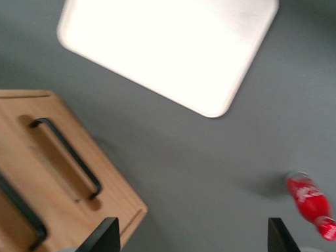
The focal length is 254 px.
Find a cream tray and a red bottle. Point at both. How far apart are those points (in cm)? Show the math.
Cream tray: at (170, 38), depth ≈ 50.8 cm
Red bottle: at (311, 204), depth ≈ 41.4 cm
Gap across the image ≈ 39.4 cm
Depth gap = 50.8 - 41.4 = 9.4 cm
Total distance = √(gap across the image² + depth gap²) = √(39.4² + 9.4²) = 40.5 cm
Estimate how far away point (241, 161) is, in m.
0.546
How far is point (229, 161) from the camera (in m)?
0.549
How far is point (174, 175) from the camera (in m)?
0.568
